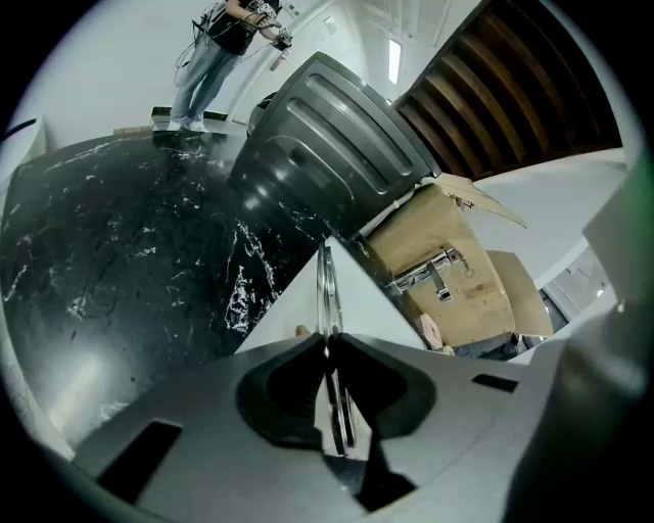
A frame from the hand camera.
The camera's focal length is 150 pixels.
(1) Is pixel (x=225, y=181) at less than 30 cm from the camera? Write 1 for yes and 0 for no.
Solution: 1
(2) What's the depth to pixel (x=297, y=177)?
Solution: 32.5 cm.
(3) Which of the two, pixel (x=278, y=220) or pixel (x=437, y=138), is further from the camera?
Solution: Pixel (x=437, y=138).
(4) Range to pixel (x=366, y=262)?
Solution: 33.6 cm.
(5) How much distance separates the camera from pixel (x=228, y=347)?
Solution: 8.6 cm.
(6) Camera distance of pixel (x=424, y=214)?
Solution: 36.9 cm.
(7) If you measured straight from pixel (x=225, y=181) to pixel (x=297, y=177) with a ruler, what would you get?
Solution: 19.6 cm.
